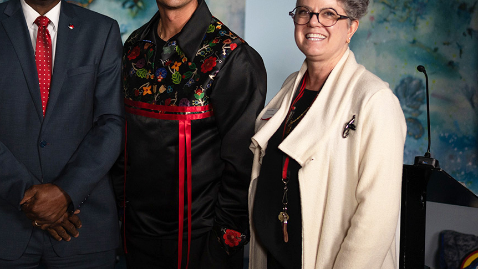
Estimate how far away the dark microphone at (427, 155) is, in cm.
198.6
